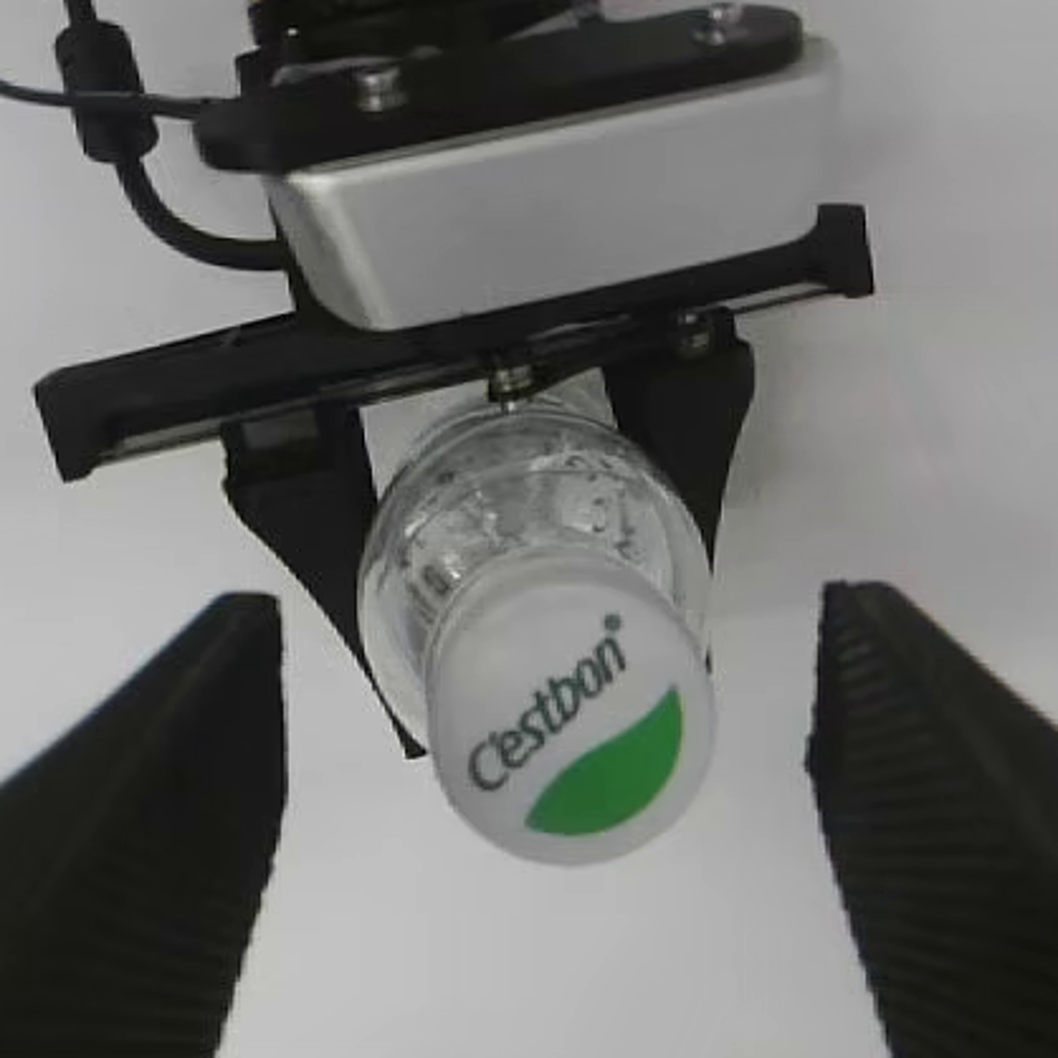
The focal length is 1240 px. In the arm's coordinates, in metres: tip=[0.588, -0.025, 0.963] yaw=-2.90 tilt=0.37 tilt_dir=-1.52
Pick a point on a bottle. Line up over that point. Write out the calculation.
Bottle: pixel (532, 563)
Spot straight below the gripper: (547, 649)
Error right in the picture ≈ -0.001 m
Error up in the picture ≈ 0.008 m
Picture right, in the arm's axes = (cos(yaw), sin(yaw)) = (cos(-2.90), sin(-2.90)) = (-0.971, -0.239)
Picture up, in the arm's axes = (-sin(yaw), cos(yaw)) = (0.239, -0.971)
Move = error right · picture right + error up · picture up = -0.001 · (-0.971, -0.239) + 0.008 · (0.239, -0.971) = (0.003, -0.008) m
Target = tip + move = (0.588, -0.025) + (0.003, -0.008) = (0.591, -0.033) m
Distance to move = √(0.003² + (-0.008)²) = 0.009 m
Lined up to begin with (within 0.02 m)? 0.009 < 0.02, so yes
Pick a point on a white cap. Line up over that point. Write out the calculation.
White cap: pixel (573, 709)
Spot straight below the gripper: (547, 649)
Error right in the picture ≈ 0.002 m
Error up in the picture ≈ -0.007 m
Picture right, in the arm's axes = (cos(yaw), sin(yaw)) = (cos(-2.90), sin(-2.90)) = (-0.971, -0.239)
Picture up, in the arm's axes = (-sin(yaw), cos(yaw)) = (0.239, -0.971)
Move = error right · picture right + error up · picture up = 0.002 · (-0.971, -0.239) + (-0.007) · (0.239, -0.971) = (-0.004, 0.006) m
Target = tip + move = (0.588, -0.025) + (-0.004, 0.006) = (0.584, -0.019) m
Distance to move = √((-0.004)² + 0.006²) = 0.007 m
Lined up to begin with (within 0.02 m)? 0.007 < 0.02, so yes
